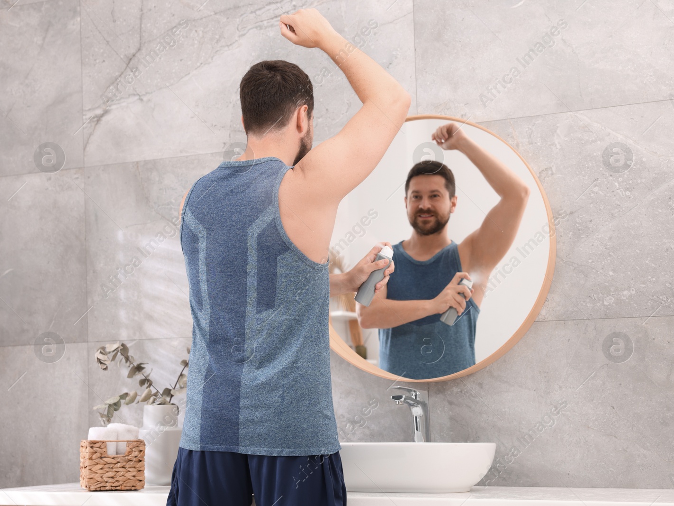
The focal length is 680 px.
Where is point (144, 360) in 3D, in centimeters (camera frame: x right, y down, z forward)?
(-53, 30, 189)

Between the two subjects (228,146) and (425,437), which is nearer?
(425,437)

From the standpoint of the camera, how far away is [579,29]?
1.63 metres

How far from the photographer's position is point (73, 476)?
6.25 feet

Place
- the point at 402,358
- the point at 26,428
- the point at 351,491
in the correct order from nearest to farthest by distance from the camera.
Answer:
1. the point at 351,491
2. the point at 402,358
3. the point at 26,428

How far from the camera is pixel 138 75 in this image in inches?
77.8

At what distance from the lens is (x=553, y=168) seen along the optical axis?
5.34 ft

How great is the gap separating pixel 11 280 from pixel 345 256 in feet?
3.40

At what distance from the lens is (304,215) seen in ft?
3.36

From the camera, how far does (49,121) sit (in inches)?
80.4

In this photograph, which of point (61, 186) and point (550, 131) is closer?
point (550, 131)

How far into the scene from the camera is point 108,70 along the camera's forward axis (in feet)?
6.58

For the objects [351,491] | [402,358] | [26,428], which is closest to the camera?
[351,491]

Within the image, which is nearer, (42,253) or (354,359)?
(354,359)

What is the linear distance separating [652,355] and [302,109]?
38.0 inches

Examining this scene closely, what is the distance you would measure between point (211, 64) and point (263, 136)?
89cm

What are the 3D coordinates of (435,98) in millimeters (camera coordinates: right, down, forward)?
(248, -391, 1731)

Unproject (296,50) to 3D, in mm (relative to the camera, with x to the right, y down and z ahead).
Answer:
(-109, -551, 1856)

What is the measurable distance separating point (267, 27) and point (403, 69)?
41 cm

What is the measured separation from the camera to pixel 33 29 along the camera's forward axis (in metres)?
2.09

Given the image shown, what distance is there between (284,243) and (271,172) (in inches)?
4.7

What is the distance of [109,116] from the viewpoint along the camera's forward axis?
6.53ft

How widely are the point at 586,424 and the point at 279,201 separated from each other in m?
0.95
